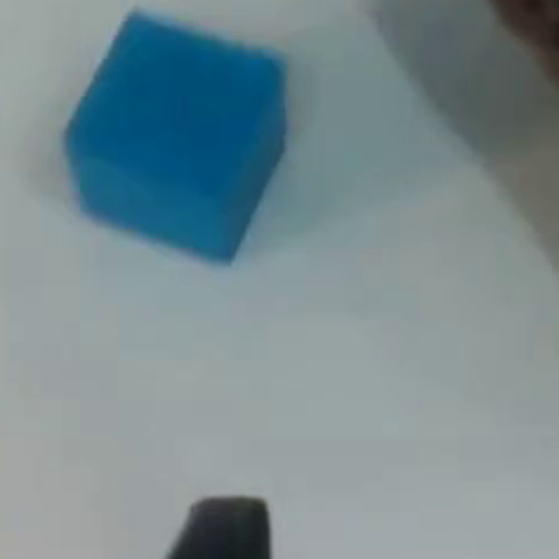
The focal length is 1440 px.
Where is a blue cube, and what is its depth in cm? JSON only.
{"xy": [178, 126], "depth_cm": 40.5}
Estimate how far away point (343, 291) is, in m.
0.436
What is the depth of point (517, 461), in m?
0.413
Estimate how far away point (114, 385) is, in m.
0.419
